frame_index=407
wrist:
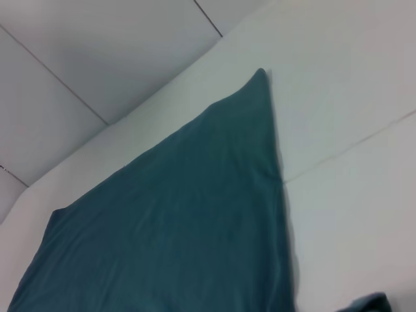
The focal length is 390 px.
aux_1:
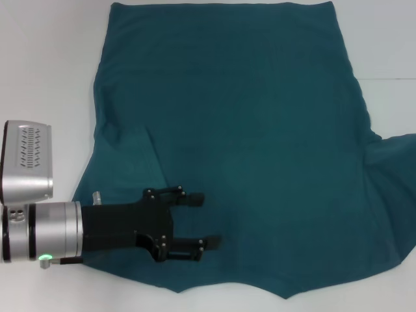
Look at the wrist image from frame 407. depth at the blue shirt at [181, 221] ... 48.0 centimetres
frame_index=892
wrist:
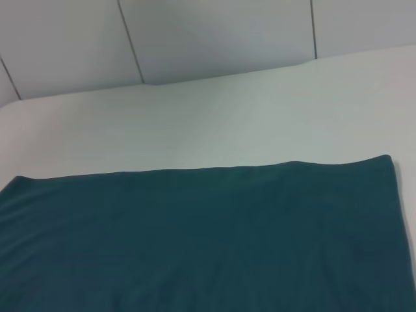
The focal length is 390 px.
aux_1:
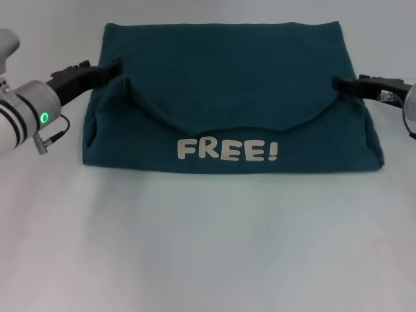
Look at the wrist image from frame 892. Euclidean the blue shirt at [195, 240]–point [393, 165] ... 23.4 centimetres
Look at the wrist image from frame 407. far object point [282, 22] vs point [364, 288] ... Point [282, 22]
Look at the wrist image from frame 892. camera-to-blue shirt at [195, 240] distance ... 39.9 centimetres
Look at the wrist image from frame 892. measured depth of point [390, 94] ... 60.2 centimetres
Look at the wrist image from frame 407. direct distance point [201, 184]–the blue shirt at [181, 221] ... 5.7 centimetres
